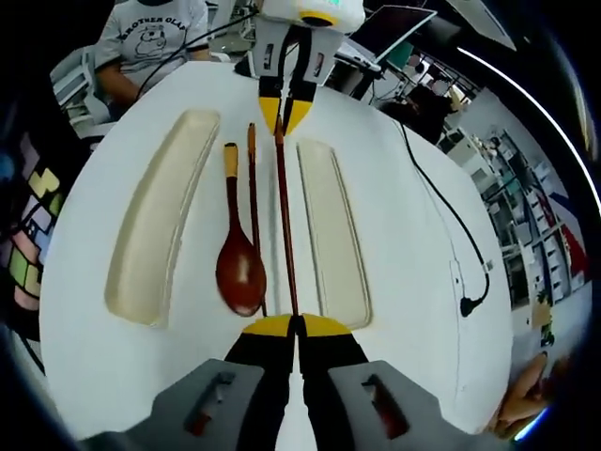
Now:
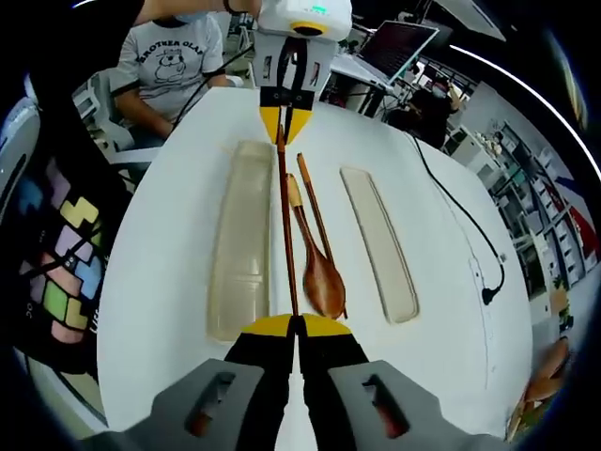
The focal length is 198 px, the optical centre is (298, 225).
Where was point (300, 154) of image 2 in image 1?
[252, 124]
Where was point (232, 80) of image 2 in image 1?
[218, 57]
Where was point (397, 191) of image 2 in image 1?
[367, 173]
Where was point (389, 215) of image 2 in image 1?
[349, 198]
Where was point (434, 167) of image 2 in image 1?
[420, 157]
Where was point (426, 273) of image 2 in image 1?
[390, 273]
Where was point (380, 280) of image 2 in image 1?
[322, 275]
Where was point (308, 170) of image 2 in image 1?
[256, 141]
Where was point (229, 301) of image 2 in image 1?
[138, 275]
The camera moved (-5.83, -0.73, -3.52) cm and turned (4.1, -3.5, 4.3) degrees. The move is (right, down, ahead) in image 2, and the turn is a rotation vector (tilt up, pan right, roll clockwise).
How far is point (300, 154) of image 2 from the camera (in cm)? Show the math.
In image 1: (252, 124)
Lens distortion: too large to triangulate
Depth by eye ≈ 28.4 cm
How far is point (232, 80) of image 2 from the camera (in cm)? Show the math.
In image 1: (218, 57)
Lens distortion: too large to triangulate
Depth by eye ≈ 62.2 cm
